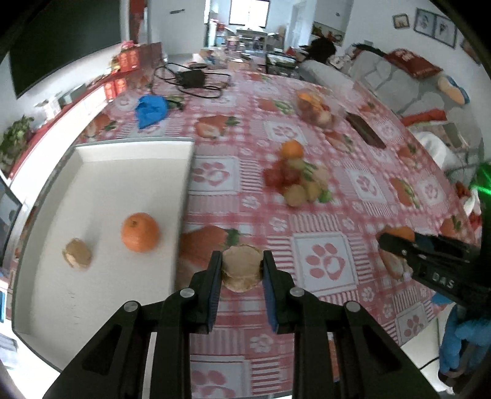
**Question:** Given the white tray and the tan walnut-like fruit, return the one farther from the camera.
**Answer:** white tray

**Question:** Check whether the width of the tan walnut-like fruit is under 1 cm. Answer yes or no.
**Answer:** No

